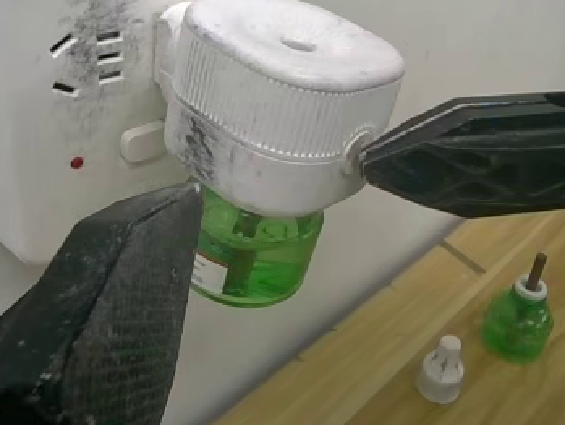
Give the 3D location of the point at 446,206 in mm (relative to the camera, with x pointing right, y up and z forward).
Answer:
(36, 1, 140)

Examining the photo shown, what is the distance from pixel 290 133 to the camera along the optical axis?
0.468ft

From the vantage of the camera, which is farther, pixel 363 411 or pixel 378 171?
pixel 363 411

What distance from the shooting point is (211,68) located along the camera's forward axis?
0.148 m

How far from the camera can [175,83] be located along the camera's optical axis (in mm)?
163

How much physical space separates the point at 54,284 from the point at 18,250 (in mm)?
137

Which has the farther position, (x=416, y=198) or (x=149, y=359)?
(x=416, y=198)

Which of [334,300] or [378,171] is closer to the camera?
[378,171]

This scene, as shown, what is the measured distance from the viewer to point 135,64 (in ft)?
0.600

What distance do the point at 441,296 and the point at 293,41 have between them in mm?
362

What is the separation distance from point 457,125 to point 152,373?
0.277ft

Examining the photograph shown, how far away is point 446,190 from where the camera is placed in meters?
0.138

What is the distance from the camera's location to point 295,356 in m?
0.431

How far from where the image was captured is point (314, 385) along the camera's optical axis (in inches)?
16.27

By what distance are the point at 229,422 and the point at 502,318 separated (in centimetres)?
19.0

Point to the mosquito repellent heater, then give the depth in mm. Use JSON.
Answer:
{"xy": [277, 99], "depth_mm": 140}

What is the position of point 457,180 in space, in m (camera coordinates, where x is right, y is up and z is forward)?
(0.038, 0.007, 0.137)

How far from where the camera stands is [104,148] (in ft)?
0.637
